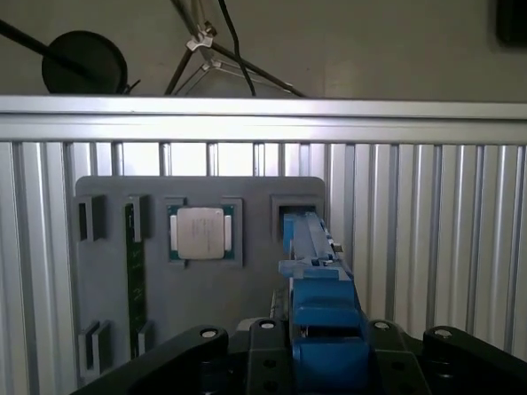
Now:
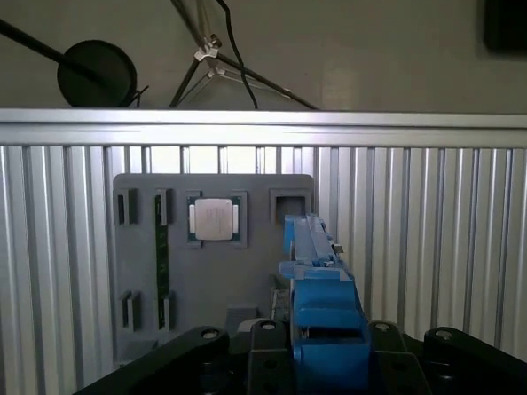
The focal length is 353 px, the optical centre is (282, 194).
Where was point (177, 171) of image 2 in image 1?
[156, 173]
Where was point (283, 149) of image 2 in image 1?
[287, 146]
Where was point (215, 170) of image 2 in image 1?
[203, 172]
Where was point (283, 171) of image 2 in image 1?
[287, 174]
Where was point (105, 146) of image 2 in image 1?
[66, 143]
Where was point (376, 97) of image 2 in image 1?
[382, 92]
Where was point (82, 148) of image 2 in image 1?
[37, 145]
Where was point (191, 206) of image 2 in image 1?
[172, 217]
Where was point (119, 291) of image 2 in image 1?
[82, 324]
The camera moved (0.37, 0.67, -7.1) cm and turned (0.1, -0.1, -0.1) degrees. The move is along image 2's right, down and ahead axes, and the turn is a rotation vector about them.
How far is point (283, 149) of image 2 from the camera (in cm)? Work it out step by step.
Same point in image 1: (287, 146)
Lens distortion: small
With the camera's turn undone = (287, 146) rotated by (-0.1, 0.1, 0.1) degrees = (288, 147)
Shift in x = 288 - 283 = 5 px, too small to triangulate
Estimated depth ≈ 38.0 cm
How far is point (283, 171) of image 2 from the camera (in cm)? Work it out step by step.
Same point in image 1: (287, 174)
Lens distortion: small
With the camera's turn undone = (287, 174) rotated by (-0.1, 0.1, 0.1) degrees = (288, 175)
Shift in x = 288 - 283 = 5 px, too small to triangulate
Estimated depth ≈ 38.0 cm
